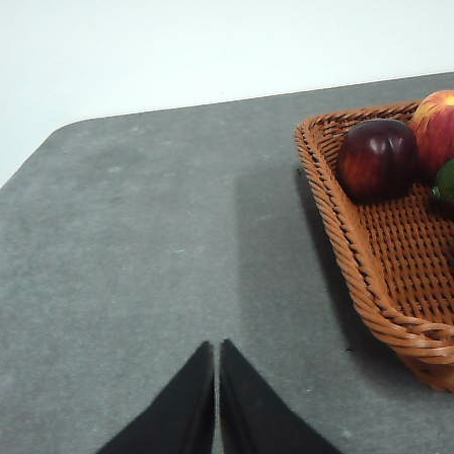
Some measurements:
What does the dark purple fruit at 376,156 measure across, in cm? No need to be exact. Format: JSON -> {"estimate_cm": 6}
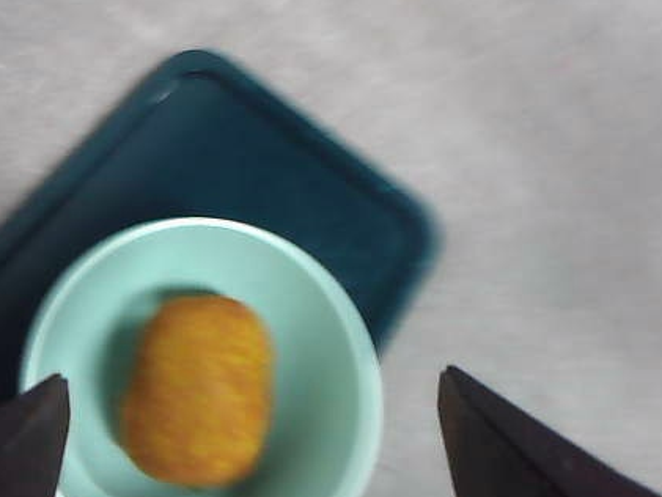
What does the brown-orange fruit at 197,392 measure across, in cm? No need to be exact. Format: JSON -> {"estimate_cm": 5}
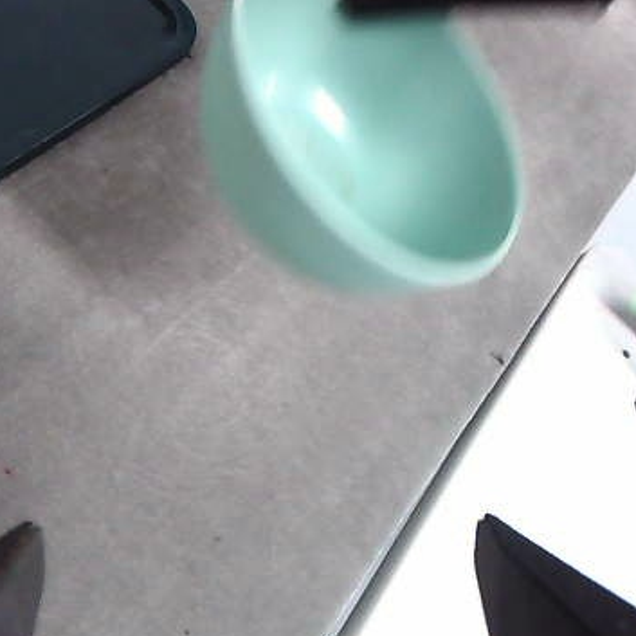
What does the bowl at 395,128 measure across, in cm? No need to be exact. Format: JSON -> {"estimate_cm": 12}
